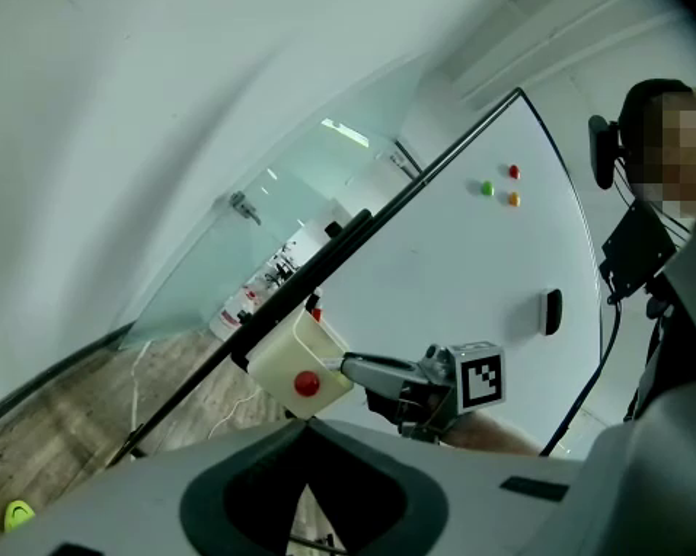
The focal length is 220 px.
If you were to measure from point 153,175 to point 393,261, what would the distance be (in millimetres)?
578

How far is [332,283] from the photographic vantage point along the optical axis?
346 mm

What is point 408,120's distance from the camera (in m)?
1.639

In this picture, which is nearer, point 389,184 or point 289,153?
point 289,153

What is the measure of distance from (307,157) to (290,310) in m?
1.028

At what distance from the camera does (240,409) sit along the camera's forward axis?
3.966 feet

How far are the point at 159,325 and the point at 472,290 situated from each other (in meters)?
1.412

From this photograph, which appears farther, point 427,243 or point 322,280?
point 427,243

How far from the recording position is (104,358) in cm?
59.4

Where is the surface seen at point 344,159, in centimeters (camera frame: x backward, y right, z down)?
(-143.1, -0.3, -80.1)

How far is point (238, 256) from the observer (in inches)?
47.67

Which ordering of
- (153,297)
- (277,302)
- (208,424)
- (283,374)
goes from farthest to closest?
(208,424), (153,297), (277,302), (283,374)

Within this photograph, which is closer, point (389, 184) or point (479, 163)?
point (479, 163)

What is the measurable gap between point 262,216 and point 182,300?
0.652 meters

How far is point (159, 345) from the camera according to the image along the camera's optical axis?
981mm

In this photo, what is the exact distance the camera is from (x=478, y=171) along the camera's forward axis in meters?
0.393

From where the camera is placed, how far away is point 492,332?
1.436ft

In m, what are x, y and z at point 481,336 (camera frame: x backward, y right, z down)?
(-0.430, 0.282, 0.114)

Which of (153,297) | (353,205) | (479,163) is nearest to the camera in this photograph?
(479,163)

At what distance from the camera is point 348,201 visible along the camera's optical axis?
2.005 metres

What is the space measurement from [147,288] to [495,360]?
46.52 inches

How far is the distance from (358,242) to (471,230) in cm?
22.0

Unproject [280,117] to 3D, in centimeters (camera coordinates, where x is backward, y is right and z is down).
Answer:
(-69.5, -21.7, -59.4)
